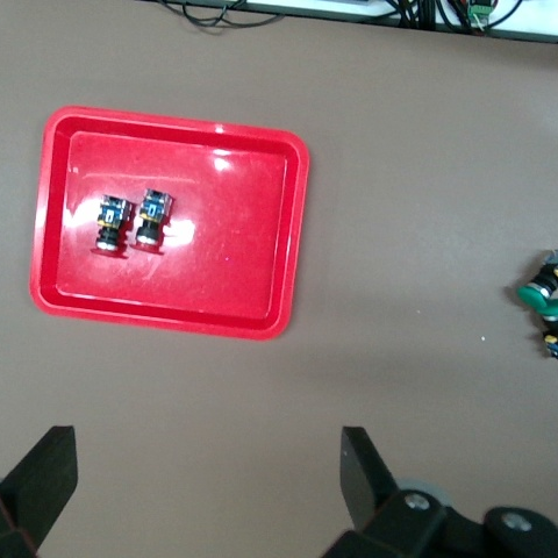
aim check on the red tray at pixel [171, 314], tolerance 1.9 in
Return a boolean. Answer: false
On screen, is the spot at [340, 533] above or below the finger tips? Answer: below
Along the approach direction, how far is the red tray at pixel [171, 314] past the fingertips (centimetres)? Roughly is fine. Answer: 42 cm
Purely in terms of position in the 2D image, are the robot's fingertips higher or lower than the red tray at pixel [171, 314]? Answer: lower
